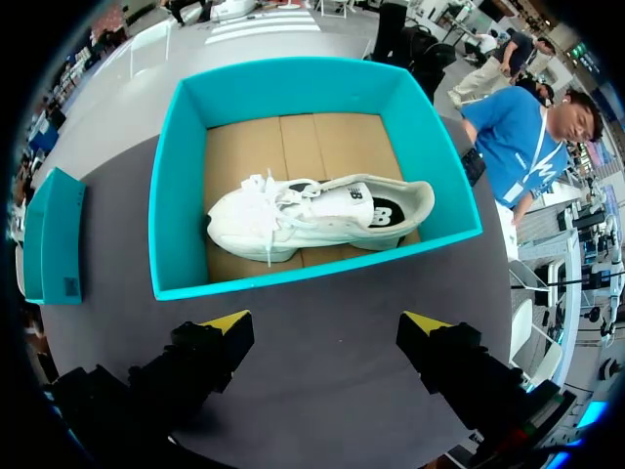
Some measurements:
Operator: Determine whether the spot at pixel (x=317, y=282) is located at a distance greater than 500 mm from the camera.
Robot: Nope
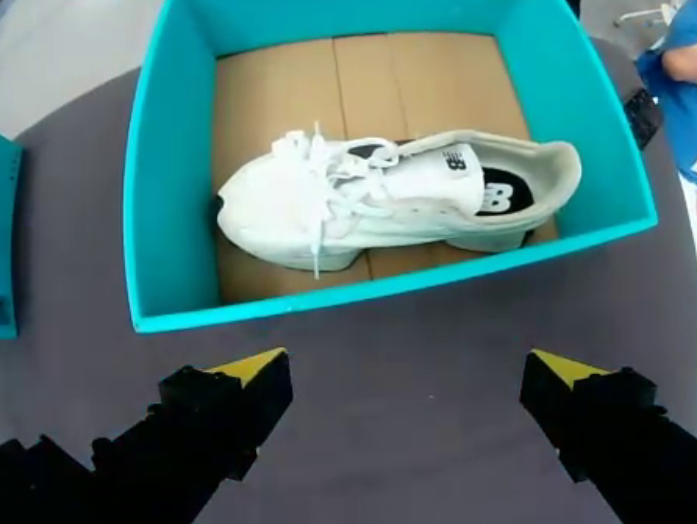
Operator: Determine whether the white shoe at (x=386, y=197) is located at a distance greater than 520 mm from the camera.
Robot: Nope
